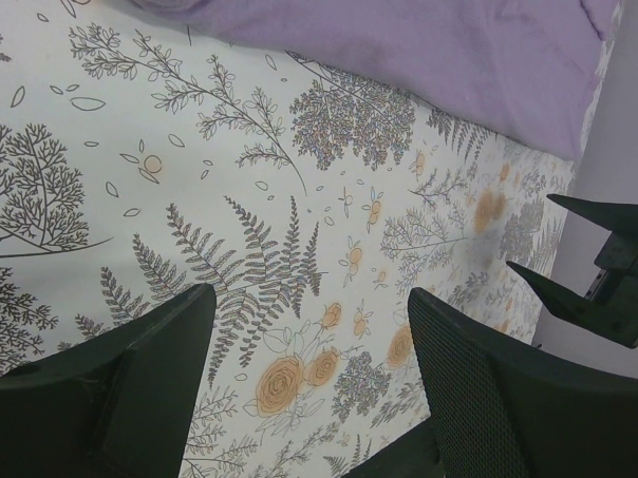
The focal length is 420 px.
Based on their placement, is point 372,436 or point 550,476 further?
point 372,436

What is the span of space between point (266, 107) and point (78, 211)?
9.8cm

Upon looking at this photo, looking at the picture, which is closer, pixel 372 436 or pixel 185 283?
pixel 185 283

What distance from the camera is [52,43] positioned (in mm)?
134

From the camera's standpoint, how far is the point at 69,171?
14.6cm

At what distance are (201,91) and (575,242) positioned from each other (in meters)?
0.748

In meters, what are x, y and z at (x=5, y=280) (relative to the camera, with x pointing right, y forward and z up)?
(-0.108, 0.139, -0.014)

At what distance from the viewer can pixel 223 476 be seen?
0.789 ft

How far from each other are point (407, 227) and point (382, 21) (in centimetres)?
15.1

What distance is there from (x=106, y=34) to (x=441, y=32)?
0.215 m

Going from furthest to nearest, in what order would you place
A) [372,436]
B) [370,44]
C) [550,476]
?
[372,436]
[370,44]
[550,476]

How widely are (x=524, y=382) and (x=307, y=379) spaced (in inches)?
8.90

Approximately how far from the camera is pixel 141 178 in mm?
165

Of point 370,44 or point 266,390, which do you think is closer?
point 370,44

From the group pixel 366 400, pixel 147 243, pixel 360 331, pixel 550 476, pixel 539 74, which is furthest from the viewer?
pixel 539 74

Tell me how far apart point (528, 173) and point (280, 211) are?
404 millimetres

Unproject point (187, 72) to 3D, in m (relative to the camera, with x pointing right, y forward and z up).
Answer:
(-0.054, 0.169, 0.069)

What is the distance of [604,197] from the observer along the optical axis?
2.301 ft

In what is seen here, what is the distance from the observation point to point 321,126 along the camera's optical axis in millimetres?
232

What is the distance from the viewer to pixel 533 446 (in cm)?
6.4

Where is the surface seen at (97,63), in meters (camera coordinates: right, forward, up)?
(-0.078, 0.144, 0.062)

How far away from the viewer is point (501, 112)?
14.62 inches

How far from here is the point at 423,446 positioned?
0.470m
